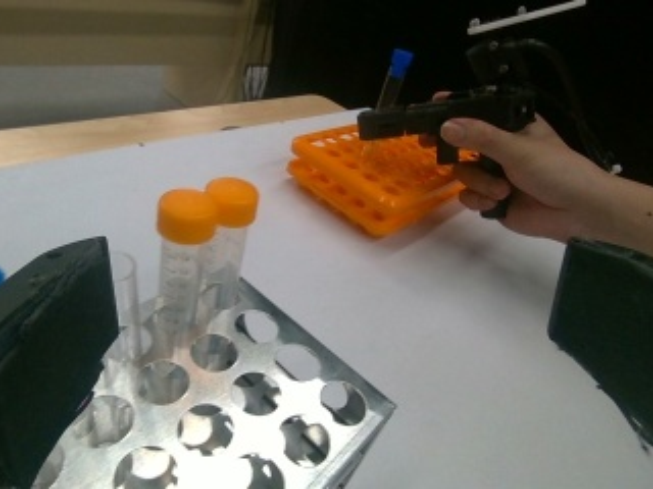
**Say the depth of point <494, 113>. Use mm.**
Its depth is about 351 mm.

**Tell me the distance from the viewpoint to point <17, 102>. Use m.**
1.686 m from the camera.

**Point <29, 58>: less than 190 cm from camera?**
Yes.

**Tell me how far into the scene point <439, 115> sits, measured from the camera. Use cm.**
About 37.1 cm.

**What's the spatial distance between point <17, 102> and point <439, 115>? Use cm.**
Roughly 194.5 cm.

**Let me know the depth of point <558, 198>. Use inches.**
Close to 14.2 in.

